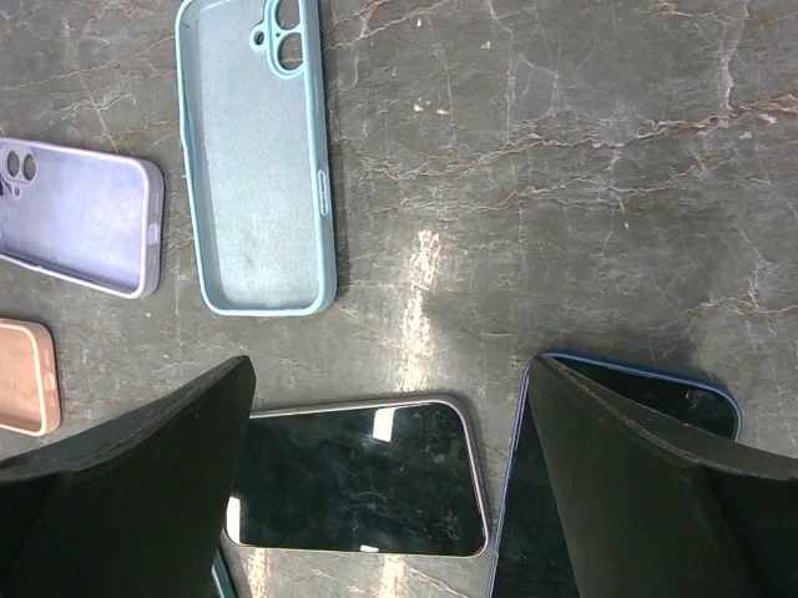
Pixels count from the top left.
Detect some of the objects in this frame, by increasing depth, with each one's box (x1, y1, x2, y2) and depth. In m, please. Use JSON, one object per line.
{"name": "black smartphone", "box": [488, 351, 742, 598], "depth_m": 0.193}
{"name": "black smartphone", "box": [226, 396, 488, 556], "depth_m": 0.219}
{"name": "light blue phone case", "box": [176, 0, 337, 316], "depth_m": 0.227}
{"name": "lavender phone case", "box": [0, 138, 163, 299], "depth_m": 0.287}
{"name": "peach phone case", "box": [0, 319, 61, 436], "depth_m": 0.331}

